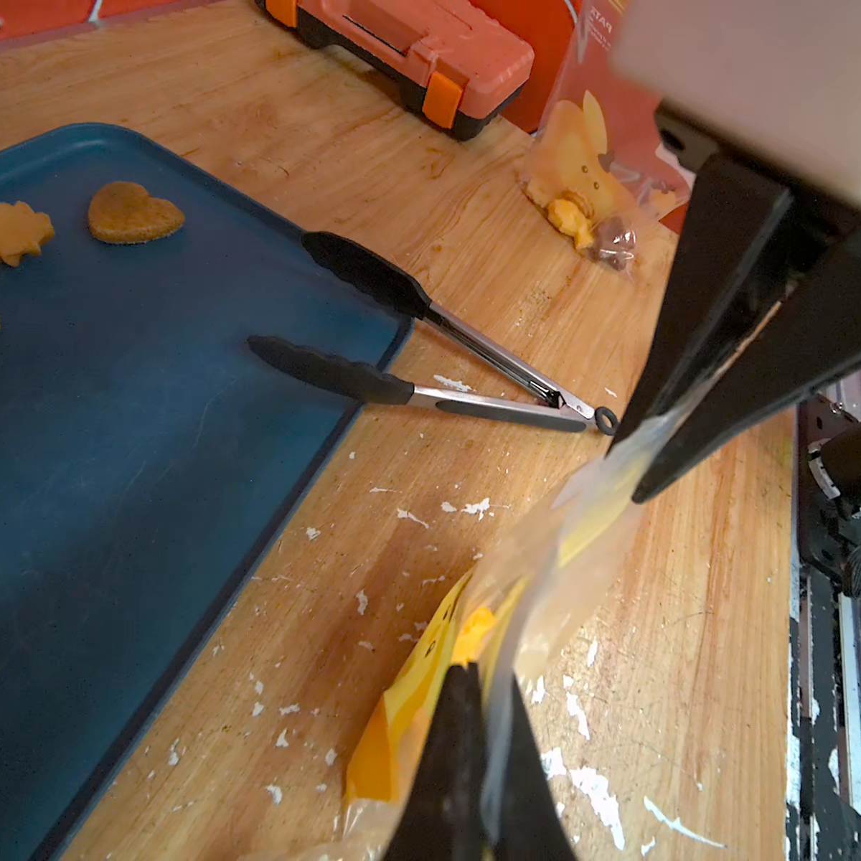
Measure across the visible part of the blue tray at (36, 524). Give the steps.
Actual size ≈ 38.5 cm
Opposite edges: (100, 125), (100, 789)
Size in pixels = 789 - 125 = 664 px
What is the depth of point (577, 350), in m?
0.42
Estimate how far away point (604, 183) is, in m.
0.48
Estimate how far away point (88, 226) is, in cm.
30.6
